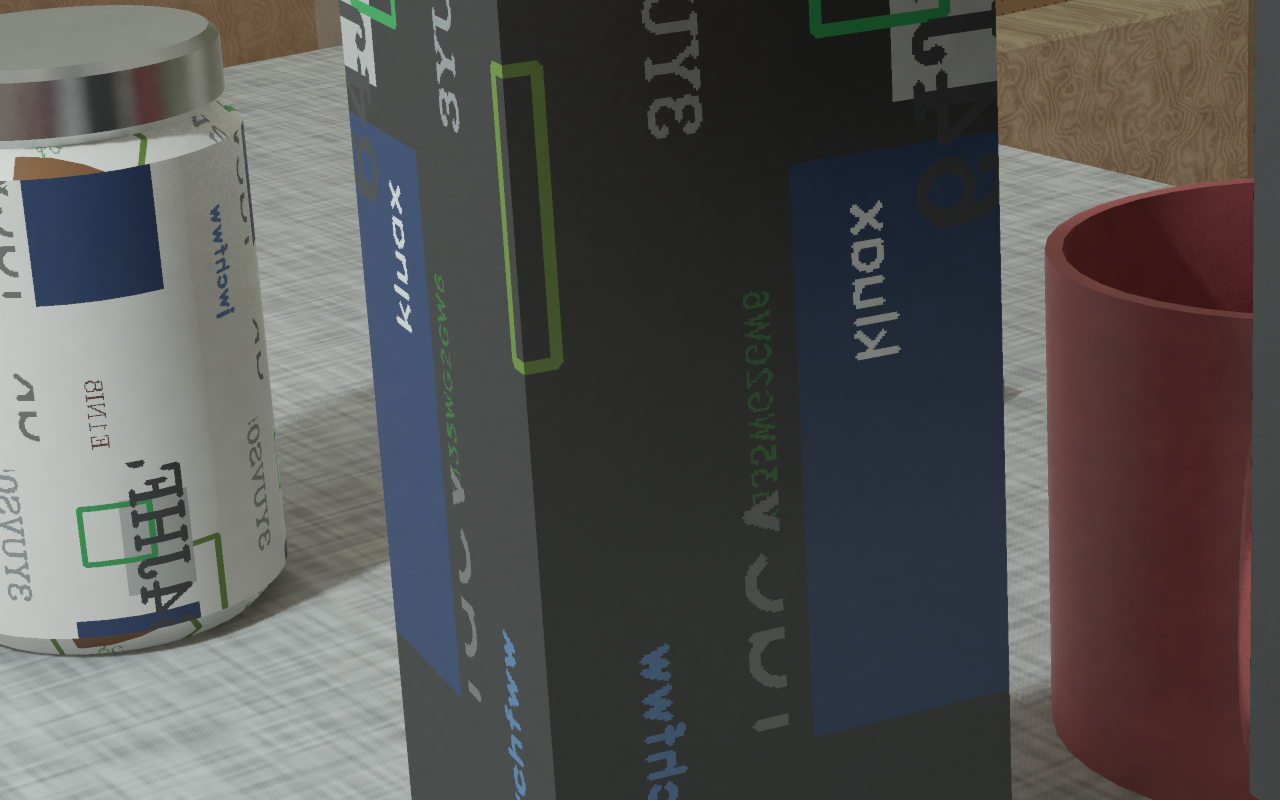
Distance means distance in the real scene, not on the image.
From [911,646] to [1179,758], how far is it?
0.094 m

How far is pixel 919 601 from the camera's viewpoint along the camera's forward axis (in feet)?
1.402

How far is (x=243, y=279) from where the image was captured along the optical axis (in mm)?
594

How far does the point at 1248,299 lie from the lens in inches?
21.97

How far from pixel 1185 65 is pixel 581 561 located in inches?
79.14

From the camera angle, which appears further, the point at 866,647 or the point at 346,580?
the point at 346,580

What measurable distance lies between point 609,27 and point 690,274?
36 millimetres

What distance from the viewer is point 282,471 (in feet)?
2.282

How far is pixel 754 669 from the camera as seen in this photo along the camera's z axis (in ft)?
1.376

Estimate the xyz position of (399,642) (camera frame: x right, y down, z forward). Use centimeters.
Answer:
(-3.8, 3.9, 47.3)

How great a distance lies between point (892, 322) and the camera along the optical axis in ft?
1.354

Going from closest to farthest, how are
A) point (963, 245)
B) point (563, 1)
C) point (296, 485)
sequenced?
point (563, 1)
point (963, 245)
point (296, 485)

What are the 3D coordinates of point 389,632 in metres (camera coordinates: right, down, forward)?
(-0.050, 0.047, 0.600)

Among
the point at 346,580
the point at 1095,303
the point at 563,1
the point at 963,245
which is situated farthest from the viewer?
the point at 346,580

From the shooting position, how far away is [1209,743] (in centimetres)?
49.9

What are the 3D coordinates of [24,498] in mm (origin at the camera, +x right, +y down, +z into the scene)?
(-120, 19, 582)

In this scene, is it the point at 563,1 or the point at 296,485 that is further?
the point at 296,485

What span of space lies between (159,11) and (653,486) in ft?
0.799

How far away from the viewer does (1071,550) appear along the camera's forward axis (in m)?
0.515

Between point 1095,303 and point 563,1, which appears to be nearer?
point 563,1

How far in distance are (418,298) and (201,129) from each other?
0.163 m

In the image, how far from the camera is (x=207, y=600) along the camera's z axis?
59.7cm

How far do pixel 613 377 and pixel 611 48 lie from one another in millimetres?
44
